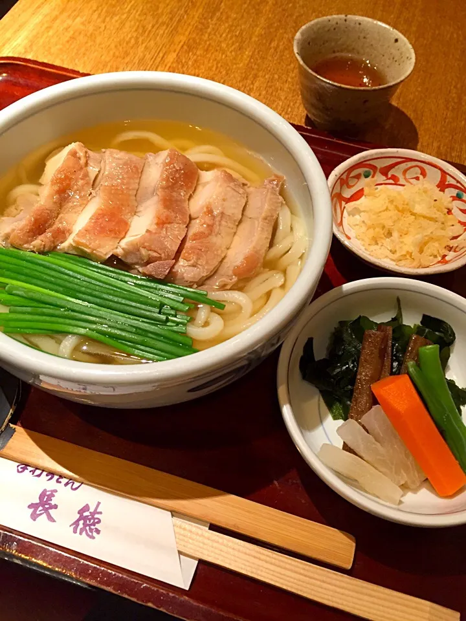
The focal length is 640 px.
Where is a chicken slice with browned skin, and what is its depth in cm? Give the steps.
Position in the image: (160, 213)
Edges: (143, 273), (175, 150)
Apparent size = sqrt((175 - 143)^2 + (273 - 150)^2) = 127 px
Real size: about 6.9 cm
Depth = focal length * real size / apparent size = 640 * 6.9 / 127 = 34.8 cm
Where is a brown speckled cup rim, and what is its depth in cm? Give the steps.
Position in the image: (360, 19)
Edges: (293, 41), (415, 63)
Apparent size = sqrt((415 - 293)^2 + (63 - 41)^2) = 124 px
Real size: about 8.4 cm
Depth = focal length * real size / apparent size = 640 * 8.4 / 124 = 43.4 cm
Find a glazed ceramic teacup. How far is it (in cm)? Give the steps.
Position in the image: (353, 44)
Edges: (314, 122), (380, 22)
Apparent size = sqrt((380 - 314)^2 + (122 - 22)^2) = 120 px
Real size: about 8.2 cm
Depth = focal length * real size / apparent size = 640 * 8.2 / 120 = 43.7 cm
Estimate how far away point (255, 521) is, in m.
0.314
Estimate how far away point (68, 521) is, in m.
0.314
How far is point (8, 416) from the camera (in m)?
0.333
